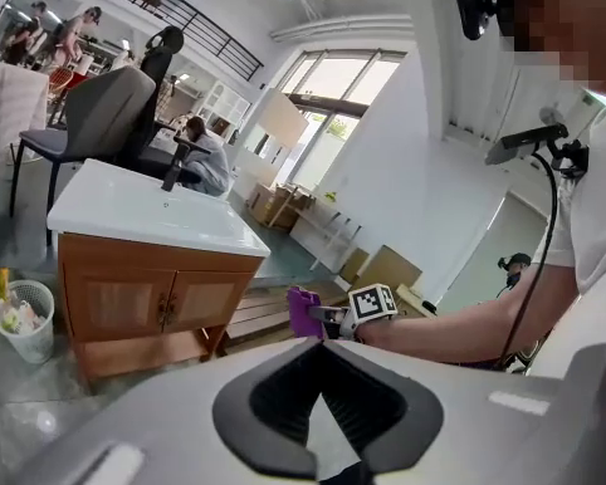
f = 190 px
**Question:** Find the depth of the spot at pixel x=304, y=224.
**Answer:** About 3.17 m

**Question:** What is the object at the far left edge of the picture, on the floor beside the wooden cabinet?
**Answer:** A waste basket

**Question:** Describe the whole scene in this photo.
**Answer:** This is a tilted, wide-angle view of a bright indoor space with white walls, tall windows and several people. A white sink on a brown wooden cabinet stands on the left with chairs behind it, while a person's arm wearing a wrist device with a black-and-white marker reaches in from the right. Dark gripper jaws are visible at the bottom.

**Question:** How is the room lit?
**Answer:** The room is brightly lit, with daylight coming through the tall windows.

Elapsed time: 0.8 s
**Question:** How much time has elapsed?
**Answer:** The elapsed time is 0.8 s.

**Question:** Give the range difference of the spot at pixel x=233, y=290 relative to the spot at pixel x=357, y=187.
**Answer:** About -2.17 m

